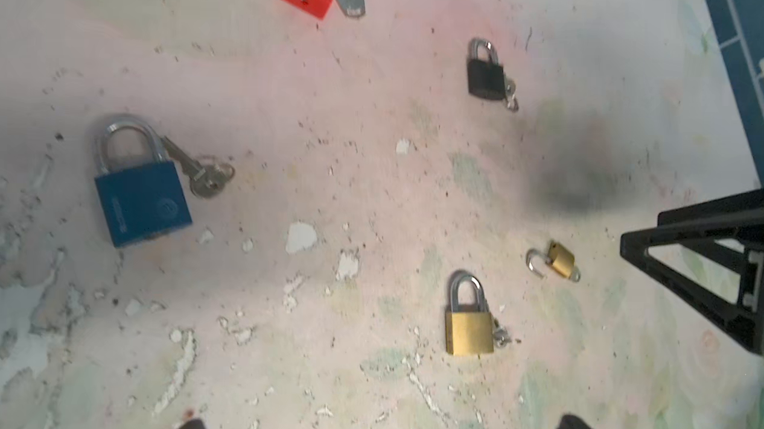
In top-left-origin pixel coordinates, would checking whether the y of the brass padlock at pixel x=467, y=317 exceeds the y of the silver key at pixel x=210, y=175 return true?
yes
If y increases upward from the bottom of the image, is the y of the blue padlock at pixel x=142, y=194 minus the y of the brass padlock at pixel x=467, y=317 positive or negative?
positive
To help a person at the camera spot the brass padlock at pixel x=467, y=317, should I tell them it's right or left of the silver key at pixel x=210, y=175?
right
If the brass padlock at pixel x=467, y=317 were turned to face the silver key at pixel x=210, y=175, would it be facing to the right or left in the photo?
left
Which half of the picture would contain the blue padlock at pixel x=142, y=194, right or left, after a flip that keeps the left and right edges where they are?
left
